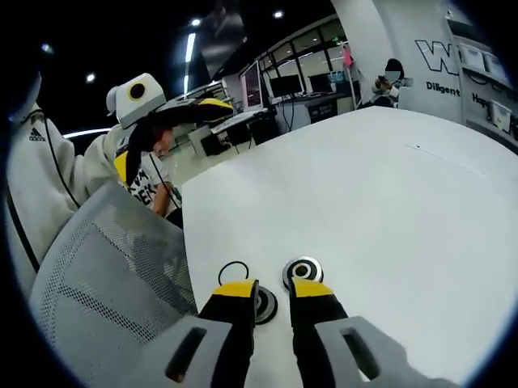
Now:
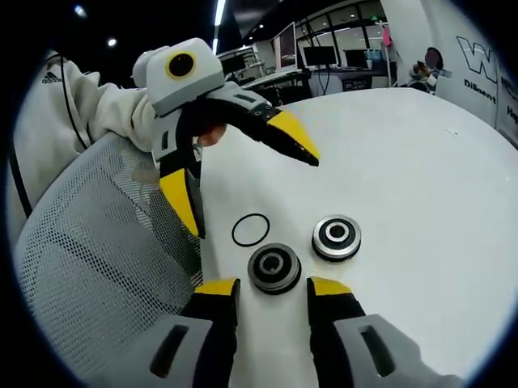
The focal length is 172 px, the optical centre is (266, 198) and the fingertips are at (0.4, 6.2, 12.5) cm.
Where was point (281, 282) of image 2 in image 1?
[262, 314]
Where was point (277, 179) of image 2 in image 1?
[250, 226]
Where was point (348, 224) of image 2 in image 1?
[311, 263]
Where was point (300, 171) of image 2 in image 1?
[270, 212]
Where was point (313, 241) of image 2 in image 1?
[284, 280]
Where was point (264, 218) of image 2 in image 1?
[243, 265]
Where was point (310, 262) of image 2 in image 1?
[283, 296]
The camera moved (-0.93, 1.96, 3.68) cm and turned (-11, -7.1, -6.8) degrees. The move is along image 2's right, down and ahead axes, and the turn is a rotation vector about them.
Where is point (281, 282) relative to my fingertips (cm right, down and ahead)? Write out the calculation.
Match in image 1: (262, 314)
Lens distortion: too large to triangulate
Depth by eye ≈ 11.7 cm
Right of the camera ≈ 1.1 cm
Down from the camera ≈ 6.3 cm
Offset = (right, down, depth) - fingertips = (1.1, 6.3, 11.7) - (0.4, 6.2, 12.5) = (0.7, 0.1, -0.8) cm
Between the fingers? yes
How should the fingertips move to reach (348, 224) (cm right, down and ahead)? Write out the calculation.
Match in image 1: (311, 263)
Lens distortion: too large to triangulate
Depth by eye ≈ 13.4 cm
Right of the camera ≈ 7.0 cm
Down from the camera ≈ 2.2 cm
Offset = (right, down, depth) - fingertips = (7.0, 2.2, 13.4) - (0.4, 6.2, 12.5) = (6.6, -4.0, 0.9) cm
Between the fingers? no
